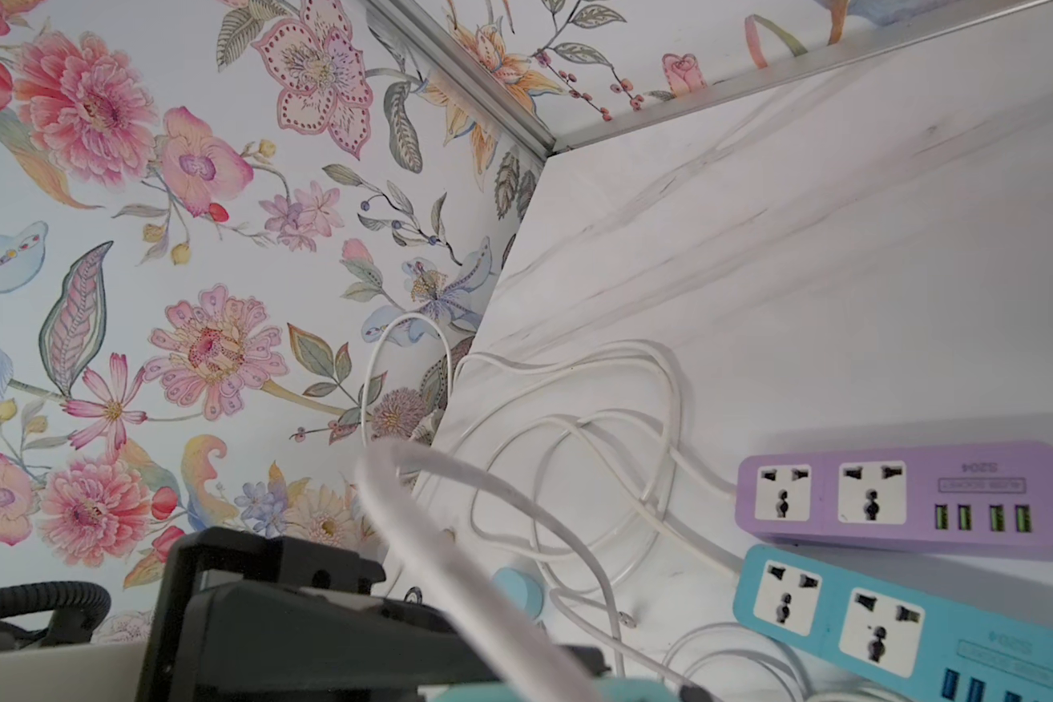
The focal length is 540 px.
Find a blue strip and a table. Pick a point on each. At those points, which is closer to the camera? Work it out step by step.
Blue strip: pixel (922, 651), depth: about 26.4 cm
Table: pixel (940, 259), depth: about 34.4 cm
Comparison: 26.4 < 34.4
Answer: blue strip
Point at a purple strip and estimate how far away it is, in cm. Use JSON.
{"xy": [905, 500], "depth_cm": 29.0}
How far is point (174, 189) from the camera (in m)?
0.599
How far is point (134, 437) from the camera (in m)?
0.626
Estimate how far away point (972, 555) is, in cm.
28.4
